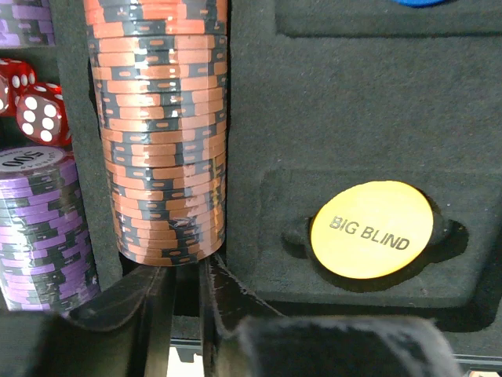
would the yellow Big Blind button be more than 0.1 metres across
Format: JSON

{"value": false}

